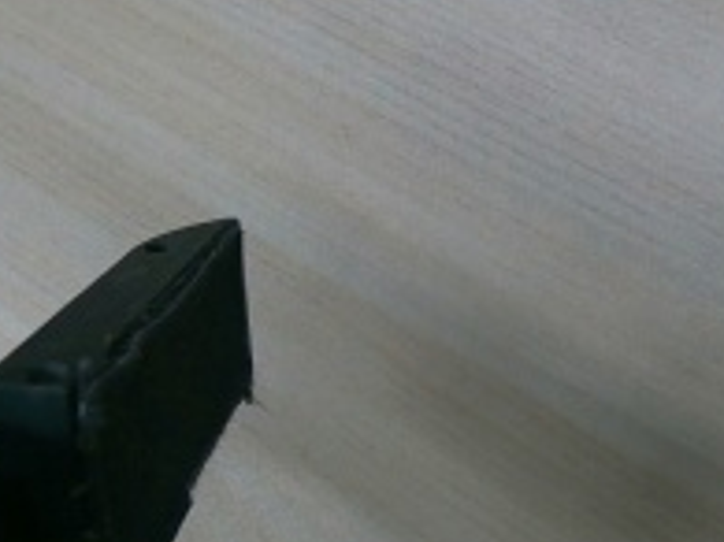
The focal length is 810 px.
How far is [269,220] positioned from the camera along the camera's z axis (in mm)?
142

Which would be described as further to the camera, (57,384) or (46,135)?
(46,135)

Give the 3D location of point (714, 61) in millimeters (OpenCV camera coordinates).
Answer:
(61, -36, 131)

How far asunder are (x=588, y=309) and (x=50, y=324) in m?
0.08

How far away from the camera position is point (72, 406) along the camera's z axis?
67 mm

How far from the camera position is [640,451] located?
0.410 feet

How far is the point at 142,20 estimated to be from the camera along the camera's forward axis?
15.2 centimetres

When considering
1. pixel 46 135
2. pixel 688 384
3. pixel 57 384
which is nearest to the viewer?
pixel 57 384

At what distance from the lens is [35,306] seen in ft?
0.48

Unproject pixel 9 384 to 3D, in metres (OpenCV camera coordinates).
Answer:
(-0.027, 0.009, 0.068)

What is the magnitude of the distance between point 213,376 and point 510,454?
0.191 feet

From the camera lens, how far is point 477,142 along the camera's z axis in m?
0.14

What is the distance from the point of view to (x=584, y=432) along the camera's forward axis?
12.7 cm

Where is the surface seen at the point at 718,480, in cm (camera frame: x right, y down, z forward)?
(5.6, 3.3, 12.2)

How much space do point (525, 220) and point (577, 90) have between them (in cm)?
2.5

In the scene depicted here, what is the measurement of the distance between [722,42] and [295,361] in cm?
9.1

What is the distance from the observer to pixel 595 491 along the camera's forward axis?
0.13 meters

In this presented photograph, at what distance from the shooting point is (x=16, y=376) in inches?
2.68

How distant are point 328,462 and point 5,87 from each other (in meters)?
0.09

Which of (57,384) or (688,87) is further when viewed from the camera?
(688,87)

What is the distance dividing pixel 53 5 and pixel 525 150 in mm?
91

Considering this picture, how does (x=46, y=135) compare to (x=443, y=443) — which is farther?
(x=46, y=135)

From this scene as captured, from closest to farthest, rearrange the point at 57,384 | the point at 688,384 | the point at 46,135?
1. the point at 57,384
2. the point at 688,384
3. the point at 46,135
